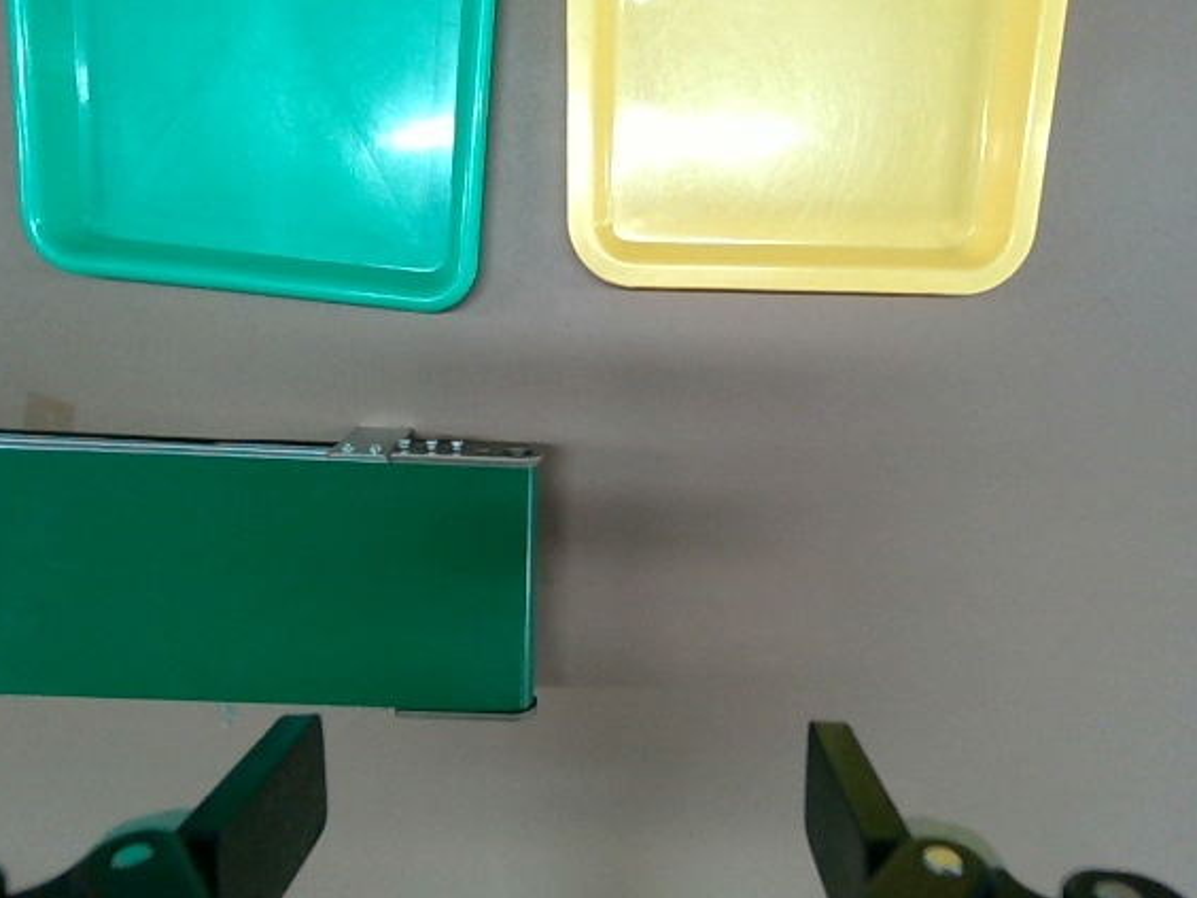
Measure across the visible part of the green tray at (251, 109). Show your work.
True size ≈ 25.2 cm
Opposite edges: (18, 121), (484, 121)
Apparent size = 484 − 18 = 466 px
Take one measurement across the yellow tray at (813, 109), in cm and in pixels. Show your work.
True size ≈ 26.4 cm
Opposite edges: (569, 111), (1051, 111)
Apparent size = 1051 − 569 = 482 px
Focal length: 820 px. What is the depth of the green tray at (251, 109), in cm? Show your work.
Distance = focal length × true size ÷ apparent size = 820 × 25.2 ÷ 466 = 44.3 cm
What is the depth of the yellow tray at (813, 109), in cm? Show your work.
Distance = focal length × true size ÷ apparent size = 820 × 26.4 ÷ 482 = 44.9 cm
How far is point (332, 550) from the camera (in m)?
0.455
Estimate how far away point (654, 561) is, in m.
0.534
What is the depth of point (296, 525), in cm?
45.1
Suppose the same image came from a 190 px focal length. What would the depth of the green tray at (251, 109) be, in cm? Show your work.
Distance = focal length × true size ÷ apparent size = 190 × 25.2 ÷ 466 = 10.3 cm
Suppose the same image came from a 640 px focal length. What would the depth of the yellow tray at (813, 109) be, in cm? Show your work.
Distance = focal length × true size ÷ apparent size = 640 × 26.4 ÷ 482 = 35.1 cm
